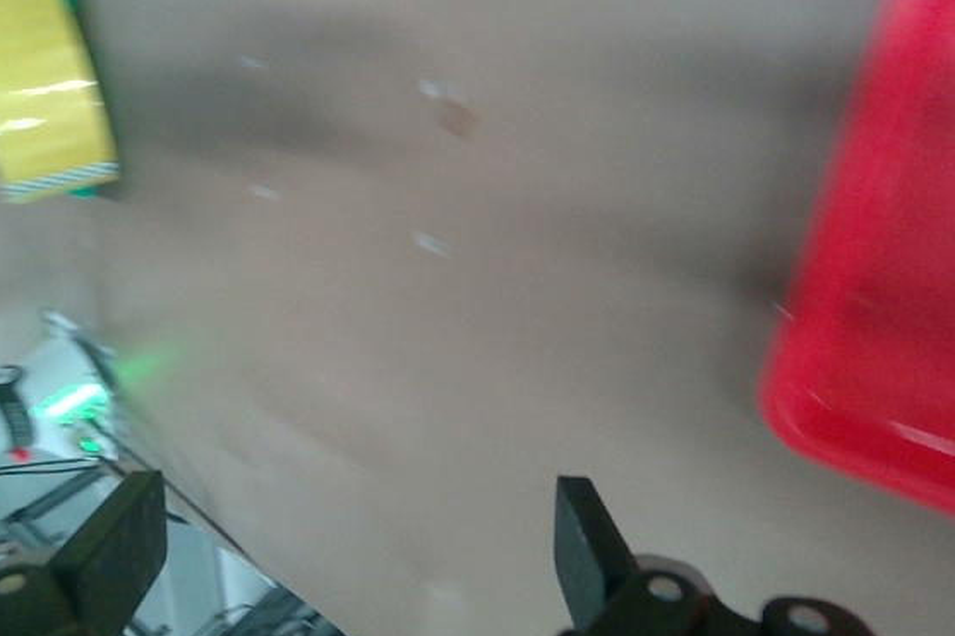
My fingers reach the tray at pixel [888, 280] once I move 285 mm right, 17 mm up and 211 mm forward.
